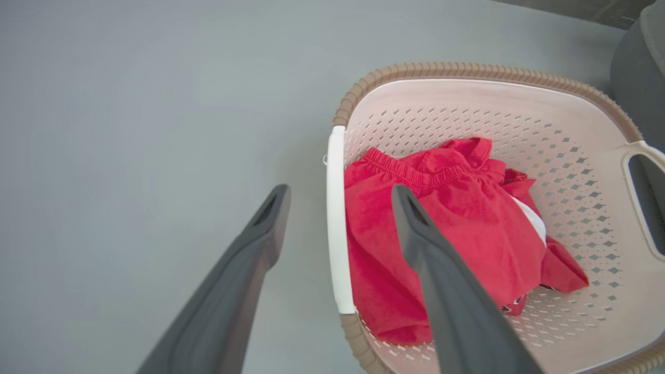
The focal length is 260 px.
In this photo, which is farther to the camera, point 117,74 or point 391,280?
point 117,74

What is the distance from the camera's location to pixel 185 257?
9.74 inches

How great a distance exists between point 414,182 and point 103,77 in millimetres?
368

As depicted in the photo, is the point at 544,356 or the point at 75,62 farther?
the point at 75,62

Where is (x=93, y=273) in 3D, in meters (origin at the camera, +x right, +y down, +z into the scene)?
(-0.229, 0.092, 0.232)

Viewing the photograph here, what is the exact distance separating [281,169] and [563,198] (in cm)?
29.1

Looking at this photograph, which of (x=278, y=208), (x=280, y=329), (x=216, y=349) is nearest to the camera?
(x=216, y=349)

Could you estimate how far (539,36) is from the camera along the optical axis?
15.76 inches

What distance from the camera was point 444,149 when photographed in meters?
0.247

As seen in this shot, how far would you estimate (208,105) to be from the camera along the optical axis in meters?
0.295

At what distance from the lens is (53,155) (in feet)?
0.836

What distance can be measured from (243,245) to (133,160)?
0.271 meters

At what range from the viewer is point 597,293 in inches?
7.88

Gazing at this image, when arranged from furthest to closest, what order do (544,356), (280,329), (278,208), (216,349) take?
1. (280,329)
2. (544,356)
3. (278,208)
4. (216,349)

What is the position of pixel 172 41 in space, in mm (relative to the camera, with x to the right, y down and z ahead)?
(-199, -171, 307)

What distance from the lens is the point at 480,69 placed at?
0.631ft

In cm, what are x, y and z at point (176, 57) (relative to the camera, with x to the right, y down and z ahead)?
(-19.0, -14.9, 30.4)

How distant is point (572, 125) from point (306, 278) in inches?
11.42

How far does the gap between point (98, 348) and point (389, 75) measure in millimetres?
343

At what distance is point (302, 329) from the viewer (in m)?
0.241

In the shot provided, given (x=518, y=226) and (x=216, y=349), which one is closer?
(x=216, y=349)

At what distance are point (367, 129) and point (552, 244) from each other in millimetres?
212

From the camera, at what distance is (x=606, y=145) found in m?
0.206
